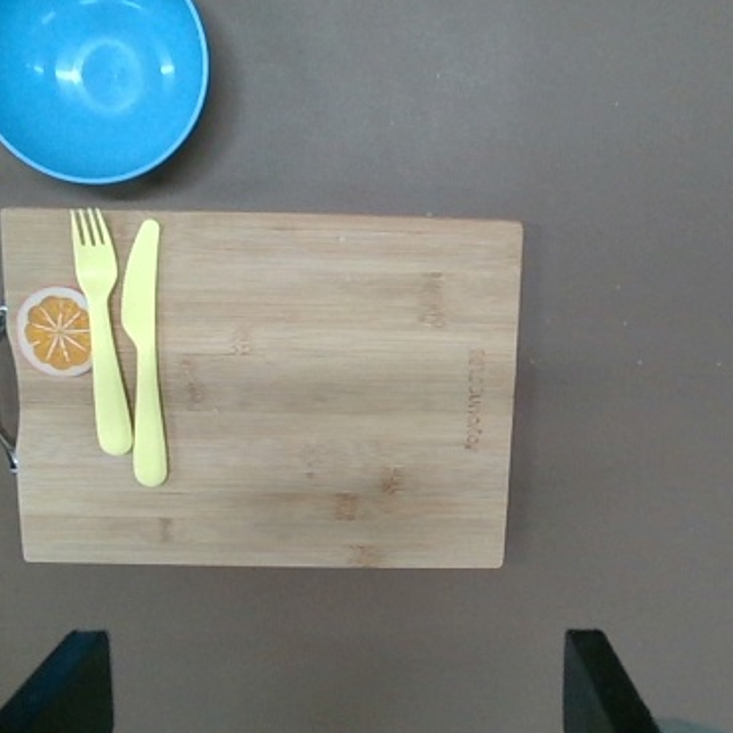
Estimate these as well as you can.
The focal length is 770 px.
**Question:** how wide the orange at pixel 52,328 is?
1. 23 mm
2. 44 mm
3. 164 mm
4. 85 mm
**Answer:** 2.

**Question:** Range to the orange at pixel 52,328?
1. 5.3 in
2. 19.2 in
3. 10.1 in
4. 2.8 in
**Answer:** 2.

